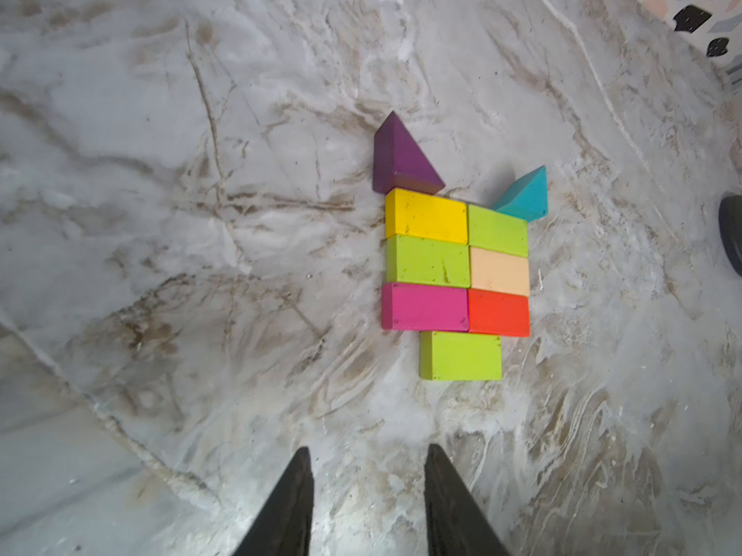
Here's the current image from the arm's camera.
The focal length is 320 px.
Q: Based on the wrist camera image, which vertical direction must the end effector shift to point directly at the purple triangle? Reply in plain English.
Up in the wrist-cam view.
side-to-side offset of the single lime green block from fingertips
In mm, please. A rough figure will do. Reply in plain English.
Something like 62 millimetres right.
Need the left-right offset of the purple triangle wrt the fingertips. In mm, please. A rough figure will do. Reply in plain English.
It comes to 19 millimetres right.
